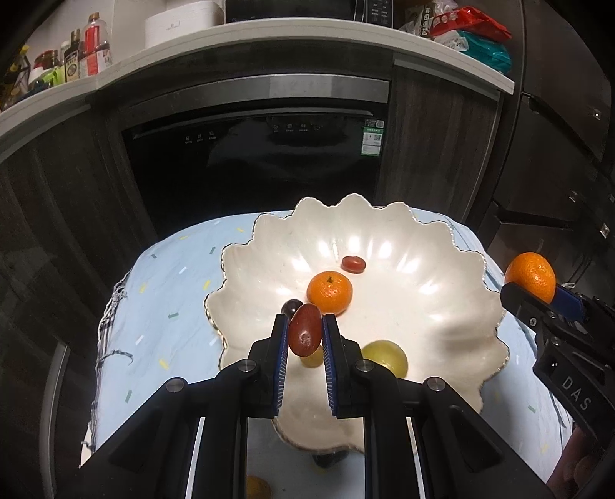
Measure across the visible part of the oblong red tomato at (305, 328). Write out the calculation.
True span ≈ 2.8 cm
Endpoints: (305, 303), (305, 357)
Apparent span = 357 - 303 = 54 px
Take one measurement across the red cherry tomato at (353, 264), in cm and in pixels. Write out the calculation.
True span ≈ 3.0 cm
Endpoints: (341, 261), (365, 267)
Apparent span = √((365 - 341)² + (267 - 261)²) = 25 px
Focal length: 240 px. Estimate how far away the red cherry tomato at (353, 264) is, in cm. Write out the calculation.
Distance = focal length · true span / apparent span = 240 · 3.0 / 25 = 28.8 cm
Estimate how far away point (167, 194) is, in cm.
48.9
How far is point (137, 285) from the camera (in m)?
0.261
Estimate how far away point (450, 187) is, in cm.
52.4
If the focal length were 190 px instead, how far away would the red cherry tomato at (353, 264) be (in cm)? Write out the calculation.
Distance = focal length · true span / apparent span = 190 · 3.0 / 25 = 22.8 cm
